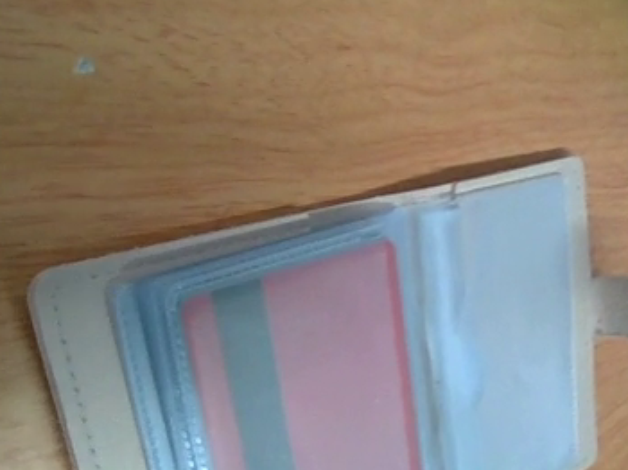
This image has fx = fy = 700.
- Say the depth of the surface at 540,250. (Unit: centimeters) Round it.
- 20 cm.
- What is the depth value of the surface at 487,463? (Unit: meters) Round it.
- 0.19 m.
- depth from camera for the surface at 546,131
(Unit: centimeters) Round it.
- 20 cm.
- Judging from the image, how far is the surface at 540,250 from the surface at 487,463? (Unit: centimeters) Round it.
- 6 cm.
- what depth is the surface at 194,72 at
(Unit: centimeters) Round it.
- 14 cm.
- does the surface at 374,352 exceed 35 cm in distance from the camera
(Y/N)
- N.
